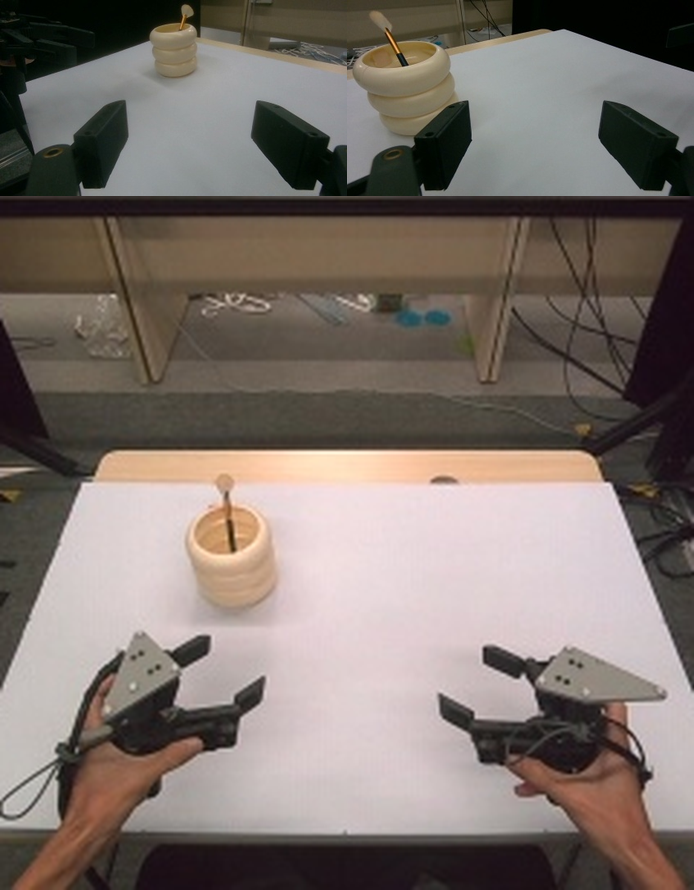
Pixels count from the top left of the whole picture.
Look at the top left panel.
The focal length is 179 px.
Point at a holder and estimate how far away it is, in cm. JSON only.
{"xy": [174, 51], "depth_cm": 36.9}
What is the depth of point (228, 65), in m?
0.428
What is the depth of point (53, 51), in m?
0.206
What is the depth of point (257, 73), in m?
0.383
